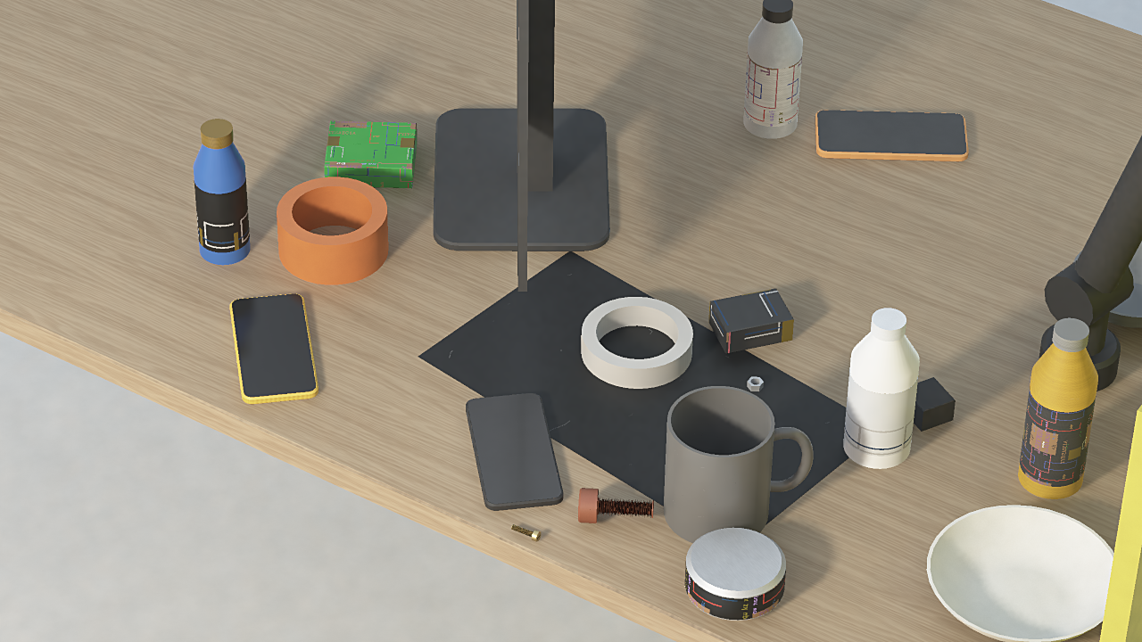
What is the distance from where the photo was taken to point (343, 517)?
156.31 inches

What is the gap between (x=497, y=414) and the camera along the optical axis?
300.7 centimetres

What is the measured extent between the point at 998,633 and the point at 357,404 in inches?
24.55

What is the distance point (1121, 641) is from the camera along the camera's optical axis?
253.2 cm

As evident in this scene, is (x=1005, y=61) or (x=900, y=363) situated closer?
(x=900, y=363)

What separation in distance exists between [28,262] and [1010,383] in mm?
931

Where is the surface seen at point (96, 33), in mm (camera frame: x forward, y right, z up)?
(3465, -491, 298)

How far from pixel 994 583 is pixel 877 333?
0.24 m

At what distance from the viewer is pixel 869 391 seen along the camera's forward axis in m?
2.92

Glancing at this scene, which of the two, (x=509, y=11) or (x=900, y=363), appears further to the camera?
(x=509, y=11)

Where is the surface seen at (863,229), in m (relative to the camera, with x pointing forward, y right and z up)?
(3.232, 0.282, 0.088)

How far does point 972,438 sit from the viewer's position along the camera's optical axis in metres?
3.00

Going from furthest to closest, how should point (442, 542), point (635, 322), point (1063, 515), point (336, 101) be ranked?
1. point (442, 542)
2. point (336, 101)
3. point (635, 322)
4. point (1063, 515)

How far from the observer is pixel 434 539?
155.29 inches

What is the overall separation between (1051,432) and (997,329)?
0.24 meters

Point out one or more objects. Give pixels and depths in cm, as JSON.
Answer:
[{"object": "mug", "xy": [724, 462], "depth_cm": 282.6}, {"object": "box", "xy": [750, 320], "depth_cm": 308.2}]

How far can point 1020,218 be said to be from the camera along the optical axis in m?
3.25

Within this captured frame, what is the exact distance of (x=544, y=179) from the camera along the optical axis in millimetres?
3246
